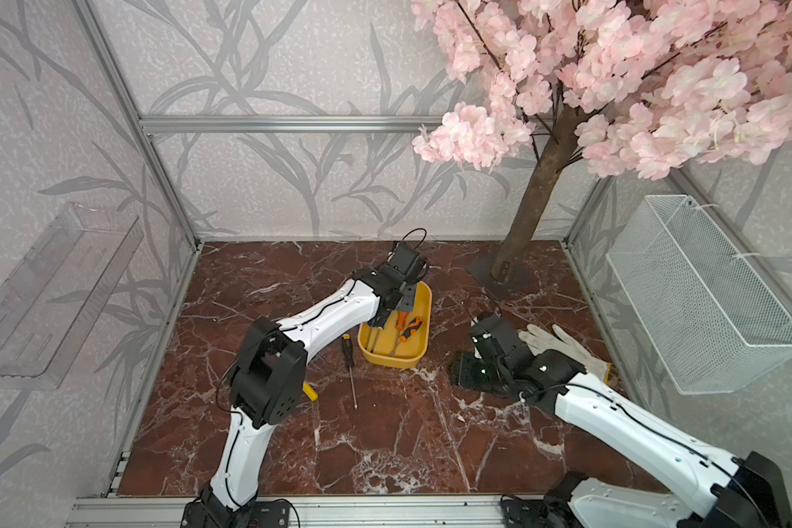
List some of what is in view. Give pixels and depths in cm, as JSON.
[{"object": "artificial cherry blossom tree", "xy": [655, 64], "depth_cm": 56.5}, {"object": "dark metal tree base plate", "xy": [525, 281], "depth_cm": 112.6}, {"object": "white cotton work glove", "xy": [537, 340], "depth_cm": 99.8}, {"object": "aluminium front rail", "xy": [315, 522], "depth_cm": 76.2}]
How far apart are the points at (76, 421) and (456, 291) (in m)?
0.92
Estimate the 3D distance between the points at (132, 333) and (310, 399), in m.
0.47
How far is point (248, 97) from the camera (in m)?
0.93
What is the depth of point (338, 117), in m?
0.96
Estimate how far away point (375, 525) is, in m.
0.76
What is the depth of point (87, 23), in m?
0.77
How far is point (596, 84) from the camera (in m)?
0.61
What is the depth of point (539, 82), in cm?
65.8
